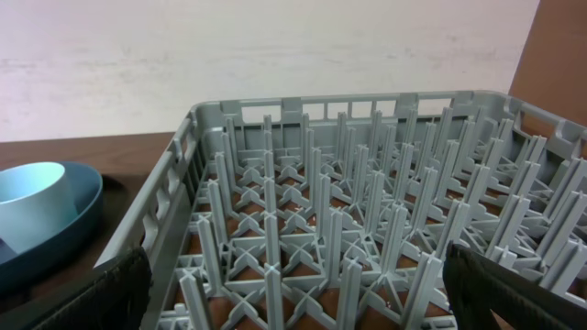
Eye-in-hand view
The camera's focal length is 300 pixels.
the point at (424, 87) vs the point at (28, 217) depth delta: 31.9cm
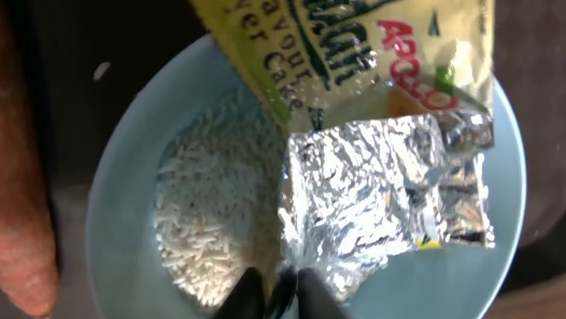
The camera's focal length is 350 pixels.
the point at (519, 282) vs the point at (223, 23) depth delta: 9.4cm
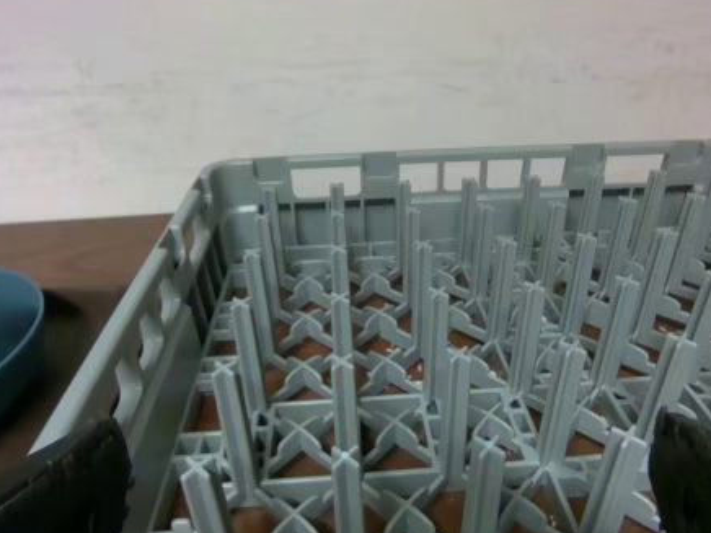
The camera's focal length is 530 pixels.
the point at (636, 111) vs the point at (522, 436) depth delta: 28.2cm
